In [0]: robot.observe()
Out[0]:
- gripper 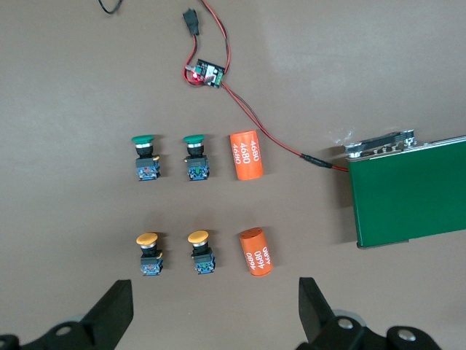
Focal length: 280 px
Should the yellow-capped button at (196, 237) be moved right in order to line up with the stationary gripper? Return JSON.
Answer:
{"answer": true}
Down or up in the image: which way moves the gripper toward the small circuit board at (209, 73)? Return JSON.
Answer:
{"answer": "up"}
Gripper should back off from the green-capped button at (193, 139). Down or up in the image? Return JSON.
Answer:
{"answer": "down"}
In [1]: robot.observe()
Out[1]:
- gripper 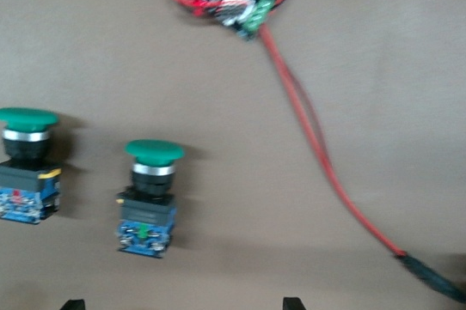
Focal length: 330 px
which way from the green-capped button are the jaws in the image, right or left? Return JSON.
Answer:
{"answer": "right"}
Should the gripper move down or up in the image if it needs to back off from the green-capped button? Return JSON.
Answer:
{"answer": "down"}
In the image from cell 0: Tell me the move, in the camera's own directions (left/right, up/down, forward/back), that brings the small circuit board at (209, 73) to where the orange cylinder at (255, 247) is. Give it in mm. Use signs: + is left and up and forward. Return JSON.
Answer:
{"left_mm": -80, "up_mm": -303, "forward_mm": 34}
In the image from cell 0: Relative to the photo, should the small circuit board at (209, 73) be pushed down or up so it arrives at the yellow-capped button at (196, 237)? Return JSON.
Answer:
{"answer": "down"}
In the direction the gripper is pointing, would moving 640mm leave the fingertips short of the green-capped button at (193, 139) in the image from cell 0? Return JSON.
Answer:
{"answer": false}
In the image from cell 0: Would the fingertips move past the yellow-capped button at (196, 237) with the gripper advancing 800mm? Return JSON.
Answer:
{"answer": true}
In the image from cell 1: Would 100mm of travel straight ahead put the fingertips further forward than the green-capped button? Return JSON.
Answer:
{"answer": true}
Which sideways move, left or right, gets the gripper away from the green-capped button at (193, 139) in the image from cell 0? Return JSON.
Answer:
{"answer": "right"}
